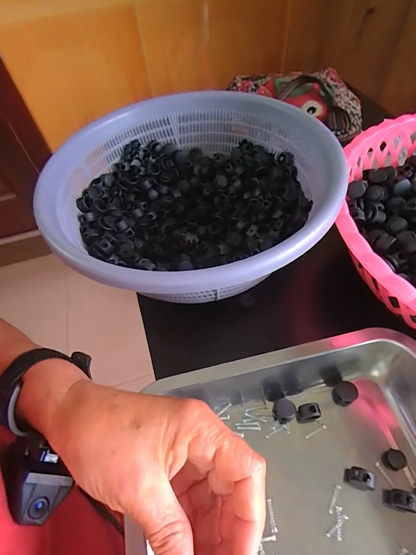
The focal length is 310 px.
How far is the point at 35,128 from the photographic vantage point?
3.270 ft

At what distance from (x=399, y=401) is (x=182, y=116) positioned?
0.397 m

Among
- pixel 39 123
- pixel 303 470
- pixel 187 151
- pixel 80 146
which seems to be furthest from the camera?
pixel 39 123

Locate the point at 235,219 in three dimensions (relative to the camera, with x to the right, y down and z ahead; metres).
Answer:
(0.032, -0.067, 0.355)

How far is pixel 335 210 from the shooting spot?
0.244 meters

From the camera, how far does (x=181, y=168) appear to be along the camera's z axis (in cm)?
40.4

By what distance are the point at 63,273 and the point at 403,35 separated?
4.228 feet

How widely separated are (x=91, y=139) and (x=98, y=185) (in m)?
0.054

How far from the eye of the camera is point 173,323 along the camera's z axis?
350 millimetres

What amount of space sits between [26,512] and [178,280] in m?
0.166

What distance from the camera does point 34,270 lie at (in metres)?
1.284

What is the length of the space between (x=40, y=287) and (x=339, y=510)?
4.417 feet

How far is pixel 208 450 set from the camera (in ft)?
0.520

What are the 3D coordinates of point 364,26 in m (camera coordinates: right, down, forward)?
(0.351, -0.563, 0.692)

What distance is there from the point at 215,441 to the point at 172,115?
1.218 ft

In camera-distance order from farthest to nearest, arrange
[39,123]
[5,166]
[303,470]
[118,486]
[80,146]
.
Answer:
[5,166] > [39,123] > [80,146] > [303,470] > [118,486]

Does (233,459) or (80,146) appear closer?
(233,459)

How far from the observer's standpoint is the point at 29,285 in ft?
4.252

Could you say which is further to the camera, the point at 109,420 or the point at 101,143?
the point at 101,143

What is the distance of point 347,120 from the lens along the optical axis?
1.557ft

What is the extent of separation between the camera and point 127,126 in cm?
37.1

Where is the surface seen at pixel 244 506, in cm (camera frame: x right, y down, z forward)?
(1.8, 11.1, 15.0)

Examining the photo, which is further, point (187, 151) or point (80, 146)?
point (187, 151)
